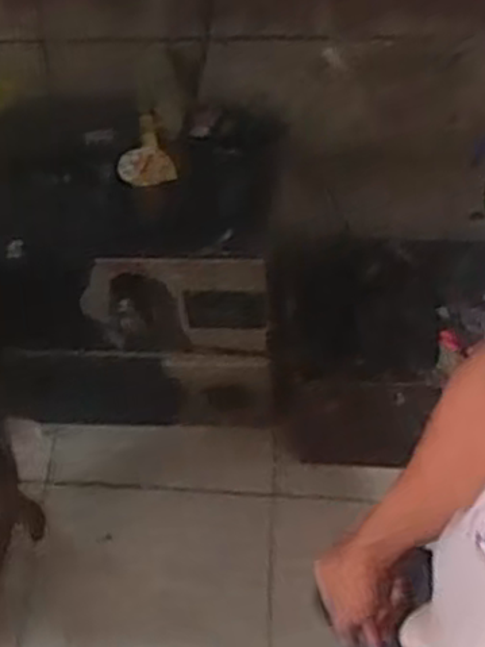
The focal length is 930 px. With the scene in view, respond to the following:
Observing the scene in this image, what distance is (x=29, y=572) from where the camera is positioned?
1.63m

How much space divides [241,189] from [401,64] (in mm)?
324

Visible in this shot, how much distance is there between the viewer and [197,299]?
1.45 meters

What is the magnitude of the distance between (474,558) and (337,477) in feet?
4.39

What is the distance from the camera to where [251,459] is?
1.75 m

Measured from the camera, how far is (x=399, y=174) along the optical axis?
164.2 centimetres

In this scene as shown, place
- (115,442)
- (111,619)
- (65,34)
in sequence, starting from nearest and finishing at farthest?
(65,34)
(111,619)
(115,442)

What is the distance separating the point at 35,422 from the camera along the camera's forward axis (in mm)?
1787

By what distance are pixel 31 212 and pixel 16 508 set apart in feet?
2.01

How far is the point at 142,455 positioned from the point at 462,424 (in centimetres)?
125.2

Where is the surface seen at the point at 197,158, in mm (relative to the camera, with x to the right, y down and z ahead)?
(-72, -263, 1474)

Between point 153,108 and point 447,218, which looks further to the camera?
point 447,218

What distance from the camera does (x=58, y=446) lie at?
5.813 feet

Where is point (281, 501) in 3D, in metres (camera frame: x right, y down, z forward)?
(0.067, 0.319, 1.704)

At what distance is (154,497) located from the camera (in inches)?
67.91

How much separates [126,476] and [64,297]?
1.394ft

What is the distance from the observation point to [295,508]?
1692 millimetres

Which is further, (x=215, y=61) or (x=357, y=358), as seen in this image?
(x=357, y=358)

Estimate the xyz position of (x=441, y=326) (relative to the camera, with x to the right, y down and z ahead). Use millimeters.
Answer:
(369, 3, 1818)

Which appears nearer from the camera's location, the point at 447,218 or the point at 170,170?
the point at 170,170

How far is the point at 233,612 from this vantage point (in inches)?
62.66

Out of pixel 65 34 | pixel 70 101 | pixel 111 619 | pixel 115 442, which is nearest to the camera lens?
pixel 65 34

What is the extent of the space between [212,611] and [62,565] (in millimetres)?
276
